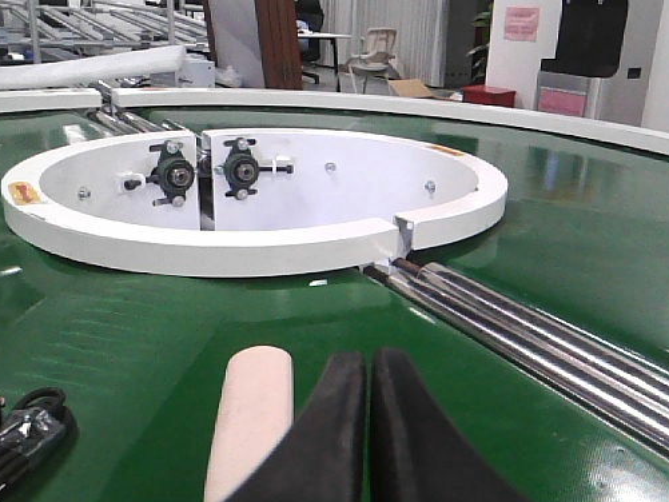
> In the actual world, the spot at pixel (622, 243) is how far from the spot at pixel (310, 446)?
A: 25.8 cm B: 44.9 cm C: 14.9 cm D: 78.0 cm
D
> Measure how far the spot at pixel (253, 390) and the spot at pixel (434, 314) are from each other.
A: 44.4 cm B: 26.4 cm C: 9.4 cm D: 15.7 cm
B
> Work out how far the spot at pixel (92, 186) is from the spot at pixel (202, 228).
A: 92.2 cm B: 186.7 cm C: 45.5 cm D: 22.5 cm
D
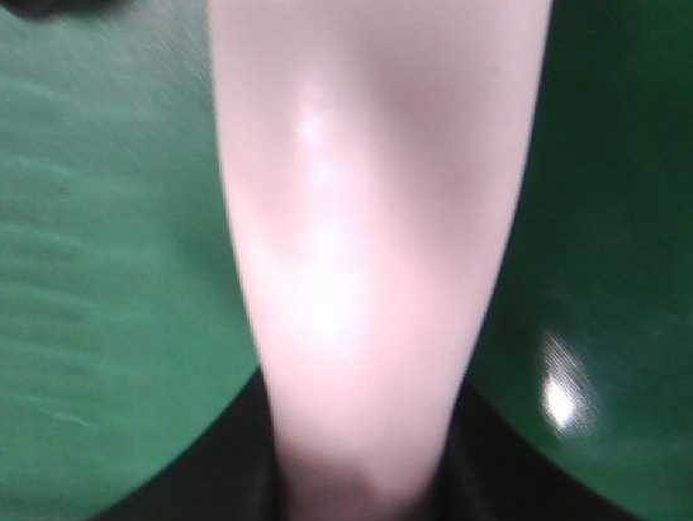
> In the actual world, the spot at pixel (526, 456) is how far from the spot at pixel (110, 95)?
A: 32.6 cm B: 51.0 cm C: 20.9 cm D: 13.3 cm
D
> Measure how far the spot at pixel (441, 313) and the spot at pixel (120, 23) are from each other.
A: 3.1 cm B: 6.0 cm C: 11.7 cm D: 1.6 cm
C
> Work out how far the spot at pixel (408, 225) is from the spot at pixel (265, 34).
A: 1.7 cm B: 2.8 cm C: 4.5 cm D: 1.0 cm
B
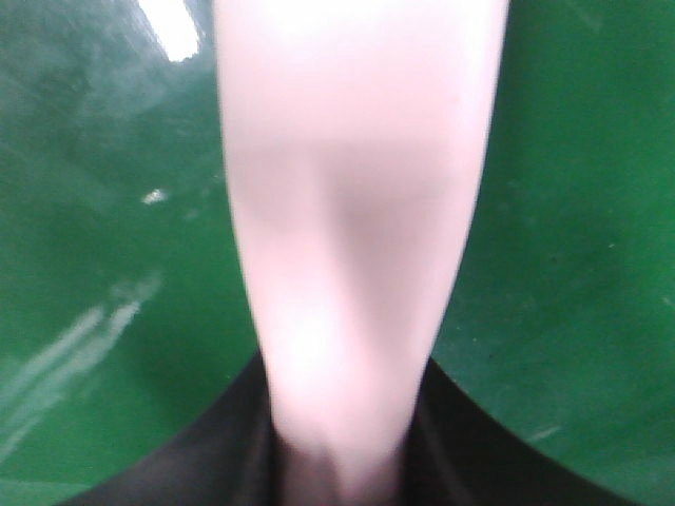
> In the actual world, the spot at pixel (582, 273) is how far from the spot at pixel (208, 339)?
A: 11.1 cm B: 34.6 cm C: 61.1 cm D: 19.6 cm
A
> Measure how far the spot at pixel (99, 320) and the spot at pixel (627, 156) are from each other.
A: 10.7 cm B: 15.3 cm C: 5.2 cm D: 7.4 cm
B
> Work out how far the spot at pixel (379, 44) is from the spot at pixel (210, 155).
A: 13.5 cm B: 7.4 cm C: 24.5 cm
B
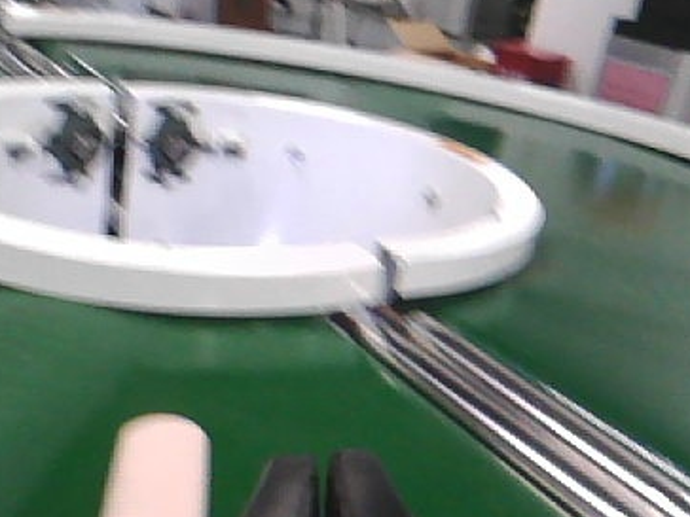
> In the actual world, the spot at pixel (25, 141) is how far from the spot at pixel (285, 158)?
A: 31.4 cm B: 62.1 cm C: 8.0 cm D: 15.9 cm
A
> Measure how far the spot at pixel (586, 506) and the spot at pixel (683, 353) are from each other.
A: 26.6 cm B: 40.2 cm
A
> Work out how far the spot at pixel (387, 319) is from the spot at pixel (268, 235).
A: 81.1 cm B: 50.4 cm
B
